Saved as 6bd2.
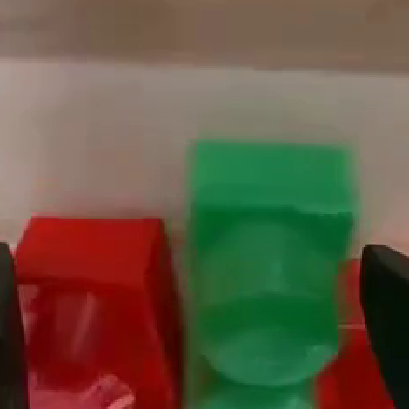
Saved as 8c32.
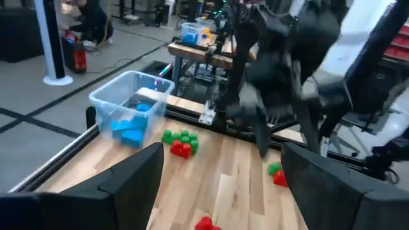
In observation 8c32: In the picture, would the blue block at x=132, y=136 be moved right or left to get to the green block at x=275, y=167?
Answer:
right
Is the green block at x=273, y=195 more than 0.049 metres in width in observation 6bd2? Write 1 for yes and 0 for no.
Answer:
0
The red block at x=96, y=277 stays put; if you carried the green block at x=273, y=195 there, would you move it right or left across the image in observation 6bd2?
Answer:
left
